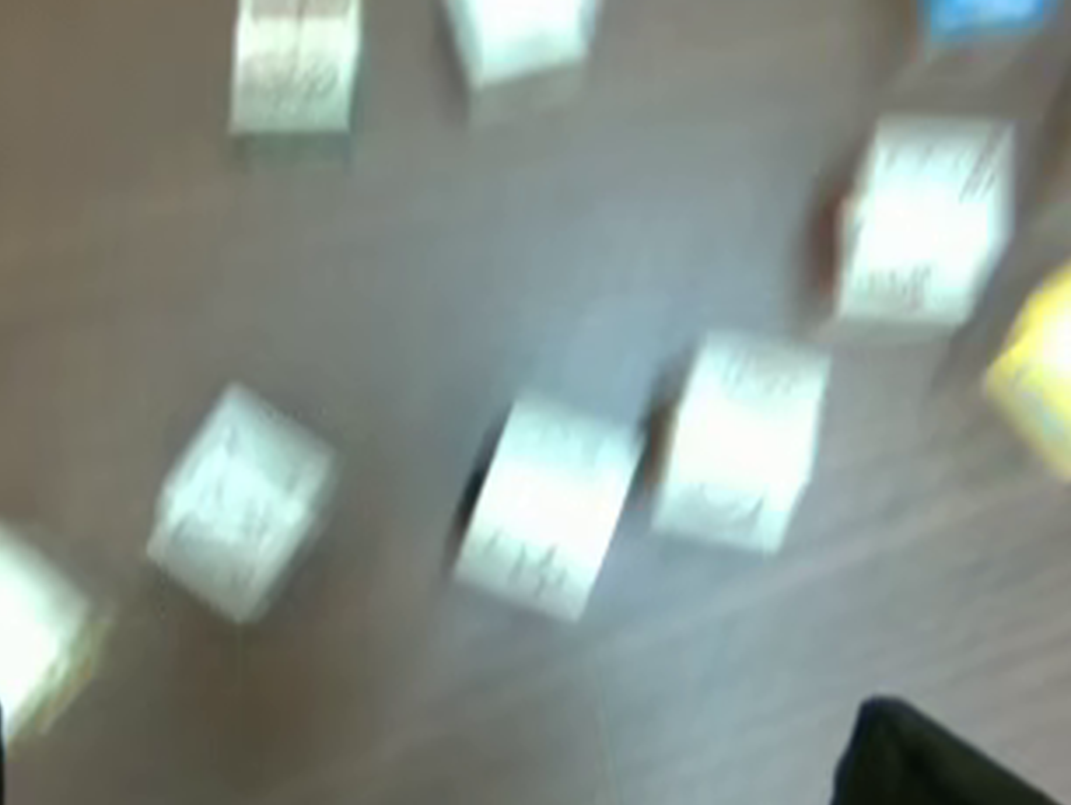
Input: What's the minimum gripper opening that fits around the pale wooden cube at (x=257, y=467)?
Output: ~0.03 metres
